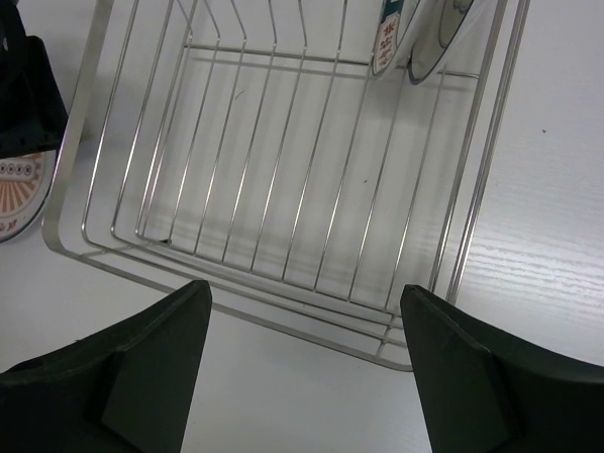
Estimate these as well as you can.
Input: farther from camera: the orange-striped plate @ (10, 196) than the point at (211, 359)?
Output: yes
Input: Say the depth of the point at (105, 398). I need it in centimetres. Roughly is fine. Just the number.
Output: 7
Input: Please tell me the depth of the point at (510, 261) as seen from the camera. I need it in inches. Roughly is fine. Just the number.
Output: 12
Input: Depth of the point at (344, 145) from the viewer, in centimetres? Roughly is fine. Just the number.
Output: 36
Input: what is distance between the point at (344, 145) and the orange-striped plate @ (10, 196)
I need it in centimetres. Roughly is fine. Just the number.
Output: 41
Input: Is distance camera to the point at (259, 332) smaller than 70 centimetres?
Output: yes
